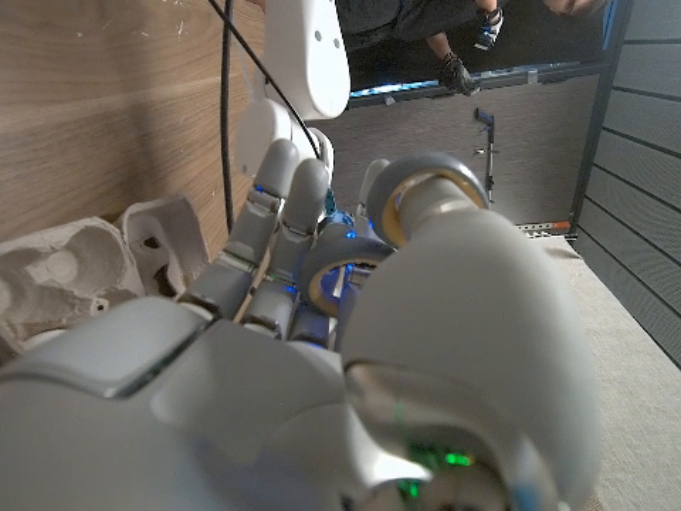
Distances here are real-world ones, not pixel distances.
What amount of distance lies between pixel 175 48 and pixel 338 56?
238mm

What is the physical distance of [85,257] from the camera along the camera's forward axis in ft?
0.855

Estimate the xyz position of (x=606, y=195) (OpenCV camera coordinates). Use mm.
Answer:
(1593, -331, 1801)

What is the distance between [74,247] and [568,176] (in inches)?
97.14

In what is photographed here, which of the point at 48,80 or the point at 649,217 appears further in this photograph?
the point at 649,217

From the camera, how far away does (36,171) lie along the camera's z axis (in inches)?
9.52

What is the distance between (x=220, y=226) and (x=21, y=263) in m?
0.276

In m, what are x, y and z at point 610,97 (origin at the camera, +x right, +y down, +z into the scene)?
(1.561, -0.841, 1.752)

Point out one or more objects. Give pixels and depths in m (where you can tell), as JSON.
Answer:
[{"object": "handle", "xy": [329, 281]}, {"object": "grey carton", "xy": [47, 277], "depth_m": 0.227}]

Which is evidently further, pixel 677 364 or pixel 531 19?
pixel 531 19

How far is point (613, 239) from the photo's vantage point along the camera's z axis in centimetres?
175.3

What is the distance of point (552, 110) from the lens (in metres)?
1.847

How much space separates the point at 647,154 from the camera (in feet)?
4.925

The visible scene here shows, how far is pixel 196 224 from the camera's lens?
372mm

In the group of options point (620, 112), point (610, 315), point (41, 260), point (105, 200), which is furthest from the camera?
point (620, 112)

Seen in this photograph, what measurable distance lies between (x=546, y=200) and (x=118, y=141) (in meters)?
2.396

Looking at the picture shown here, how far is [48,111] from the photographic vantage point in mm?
256

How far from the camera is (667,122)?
1387mm
